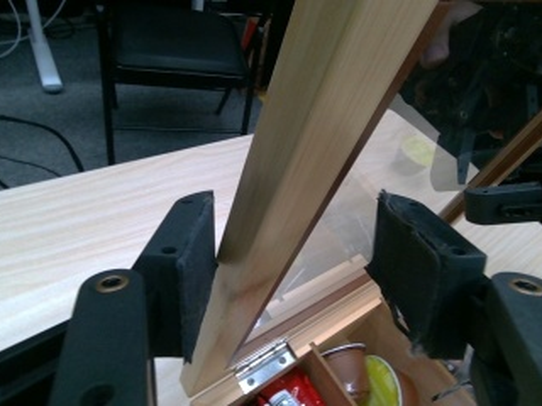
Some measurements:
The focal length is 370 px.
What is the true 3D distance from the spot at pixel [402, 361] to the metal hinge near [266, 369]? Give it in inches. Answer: roughly 4.3 inches
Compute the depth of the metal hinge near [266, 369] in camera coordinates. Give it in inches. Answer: roughly 8.5 inches
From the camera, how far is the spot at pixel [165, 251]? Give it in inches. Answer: roughly 3.0 inches
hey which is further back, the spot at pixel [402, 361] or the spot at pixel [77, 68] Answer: the spot at pixel [77, 68]
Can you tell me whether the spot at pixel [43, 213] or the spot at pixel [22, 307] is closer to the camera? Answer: the spot at pixel [22, 307]
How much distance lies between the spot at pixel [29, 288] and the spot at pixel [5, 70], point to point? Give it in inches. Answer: roughly 62.6 inches
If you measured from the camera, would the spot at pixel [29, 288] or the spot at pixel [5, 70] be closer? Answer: the spot at pixel [29, 288]
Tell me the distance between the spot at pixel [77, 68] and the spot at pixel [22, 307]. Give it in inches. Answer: roughly 63.7 inches
